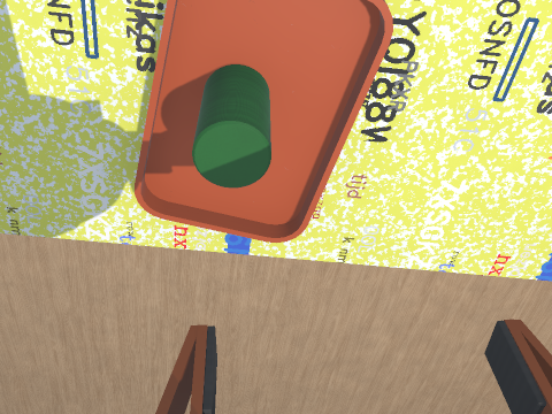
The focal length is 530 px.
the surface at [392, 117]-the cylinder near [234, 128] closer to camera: cylinder near [234, 128]
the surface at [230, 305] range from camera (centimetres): 137.2
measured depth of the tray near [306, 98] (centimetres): 28.1
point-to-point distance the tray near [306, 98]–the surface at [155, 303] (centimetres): 116.9
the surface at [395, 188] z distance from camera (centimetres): 32.2
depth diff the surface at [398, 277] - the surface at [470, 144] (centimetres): 101.6
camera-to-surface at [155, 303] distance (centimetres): 136.1
